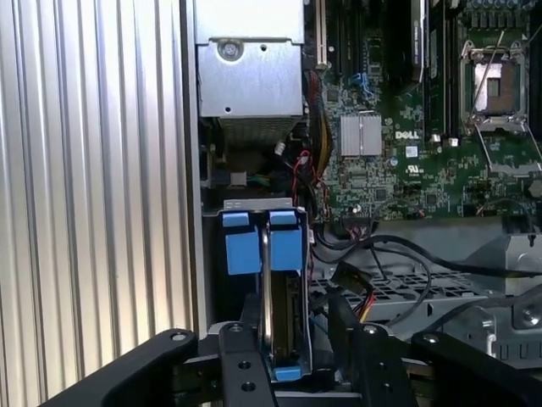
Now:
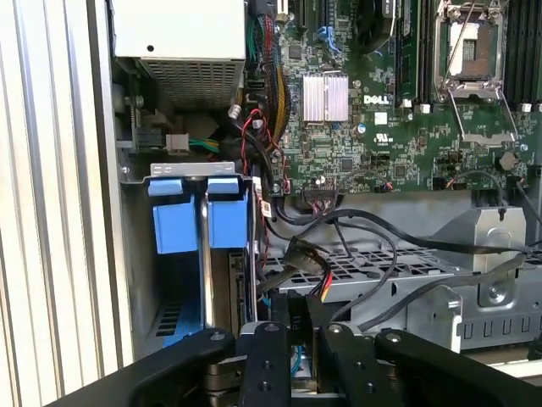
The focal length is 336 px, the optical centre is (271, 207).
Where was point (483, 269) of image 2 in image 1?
[516, 292]
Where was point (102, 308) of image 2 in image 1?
[158, 324]
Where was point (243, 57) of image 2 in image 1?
[300, 113]
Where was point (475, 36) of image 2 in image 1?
[499, 75]
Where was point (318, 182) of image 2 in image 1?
[354, 210]
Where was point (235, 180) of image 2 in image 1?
[293, 212]
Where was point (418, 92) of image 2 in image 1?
[446, 128]
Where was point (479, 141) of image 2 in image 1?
[507, 171]
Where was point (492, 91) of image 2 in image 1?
[517, 124]
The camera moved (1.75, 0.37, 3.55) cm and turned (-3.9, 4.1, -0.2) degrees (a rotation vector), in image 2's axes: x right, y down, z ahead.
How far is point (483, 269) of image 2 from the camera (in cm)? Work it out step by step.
Same point in image 1: (516, 292)
Lens distortion: small
Without the rotation = (516, 292) rotated by (3.9, -4.1, 0.2) degrees = (478, 265)
Parallax in x = 478 - 483 = -5 px, too small to triangulate
Depth ≈ 27.5 cm
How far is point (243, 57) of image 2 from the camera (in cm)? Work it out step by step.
Same point in image 1: (300, 113)
Lens distortion: small
Without the rotation = (300, 113) rotated by (3.9, -4.1, 0.2) degrees = (277, 88)
Parallax in x = 277 - 243 = 34 px
Pixels from centre = 277 - 271 = 6 px
Depth = (focal length * move right - pixels from centre * move ahead) / parallax = (336 * 1.75 - 6 * 3.55) / 34 = (588 - 21.3) / 34 = 566.7 / 34 = 16.7 cm
